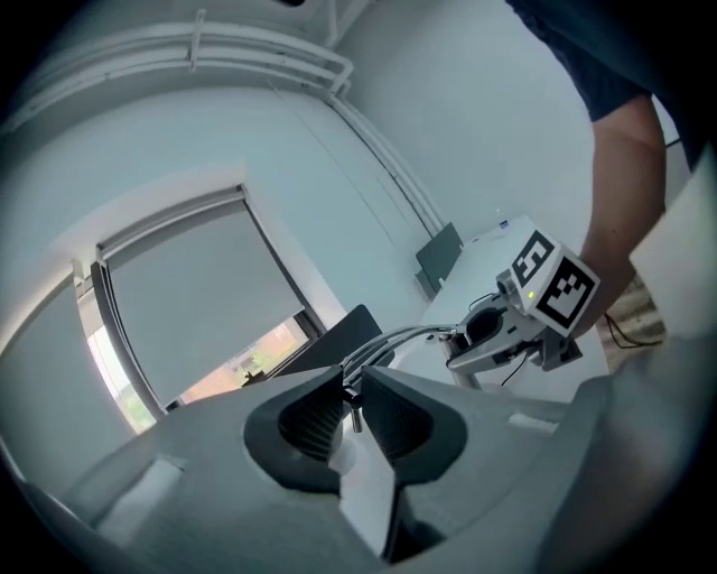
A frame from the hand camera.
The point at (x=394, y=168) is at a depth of 121.6 cm.
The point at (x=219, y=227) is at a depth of 59.2 cm.
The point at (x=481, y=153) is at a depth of 94.8 cm.
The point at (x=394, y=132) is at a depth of 121.4 cm.
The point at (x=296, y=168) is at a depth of 69.0 cm.
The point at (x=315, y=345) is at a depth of 43.1 cm.
